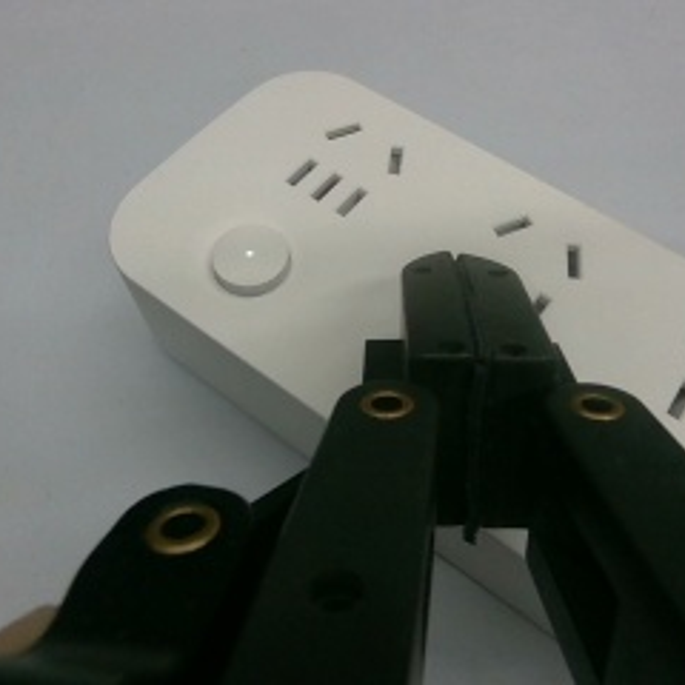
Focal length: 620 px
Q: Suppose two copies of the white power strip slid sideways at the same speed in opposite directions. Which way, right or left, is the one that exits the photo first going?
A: Right.
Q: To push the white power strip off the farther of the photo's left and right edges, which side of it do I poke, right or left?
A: Right.
